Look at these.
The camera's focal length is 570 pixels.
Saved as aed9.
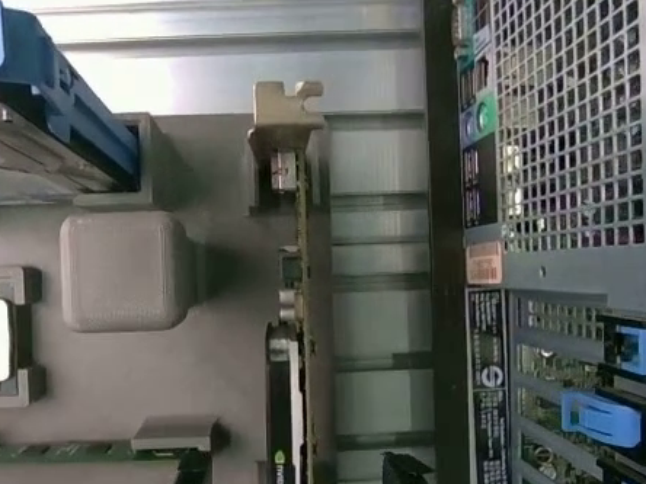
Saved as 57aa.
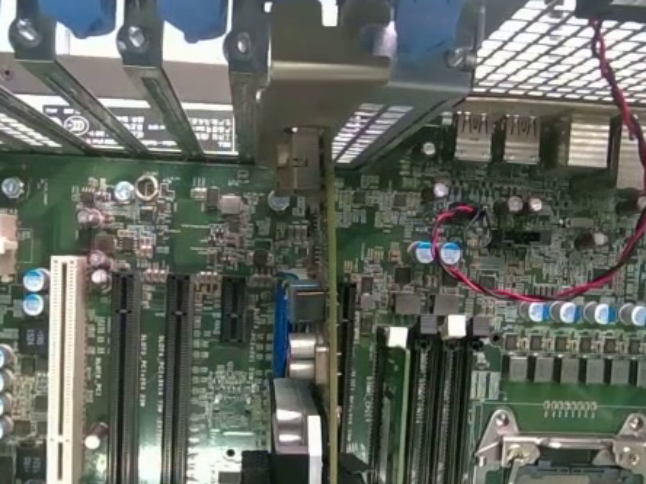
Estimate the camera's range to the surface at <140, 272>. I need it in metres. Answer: Around 0.212 m
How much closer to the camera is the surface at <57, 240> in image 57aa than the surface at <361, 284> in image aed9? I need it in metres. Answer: 0.081 m
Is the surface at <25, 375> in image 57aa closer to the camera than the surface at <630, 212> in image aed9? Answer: No
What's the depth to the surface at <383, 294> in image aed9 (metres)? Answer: Around 0.291 m
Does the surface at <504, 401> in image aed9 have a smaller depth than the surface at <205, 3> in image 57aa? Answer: No
